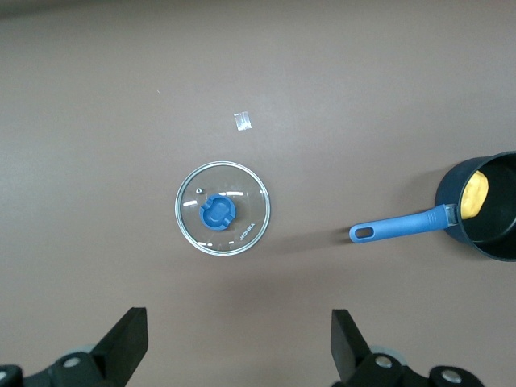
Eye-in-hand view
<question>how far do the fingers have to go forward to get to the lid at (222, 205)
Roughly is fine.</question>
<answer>37 centimetres along the approach axis.</answer>
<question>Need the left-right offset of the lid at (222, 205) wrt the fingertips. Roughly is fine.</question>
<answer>5 centimetres left, approximately.</answer>
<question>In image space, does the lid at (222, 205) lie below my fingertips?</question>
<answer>No.</answer>
